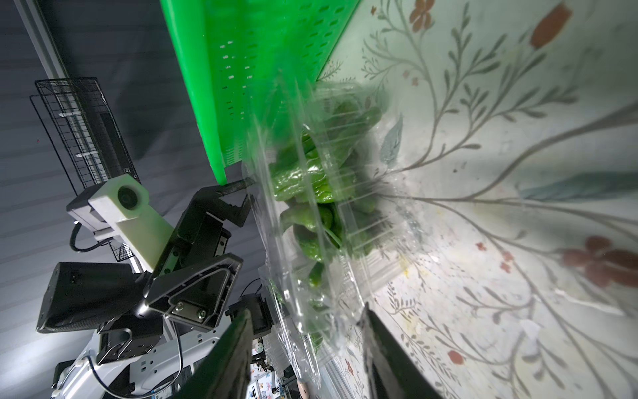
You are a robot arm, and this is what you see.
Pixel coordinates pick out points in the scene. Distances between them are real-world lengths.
How far off is the spot at column 255, row 321 from the spot at column 357, row 69?

Around 528 millimetres

Estimate how far from the lens the spot at column 471, row 168 is.

Around 97 millimetres

Answer this for the image: the spot at column 322, row 26 closer to the camera than the spot at column 88, row 143?

Yes

Distance, the spot at column 351, row 47 to the spot at column 443, row 114?

Around 78 millimetres

Which is farther away in this picture, the spot at column 443, row 114 or the spot at column 351, row 47?

The spot at column 351, row 47

Can you tell me whether the spot at column 357, row 69 or the spot at column 255, row 321 is closer to the camera?

The spot at column 357, row 69

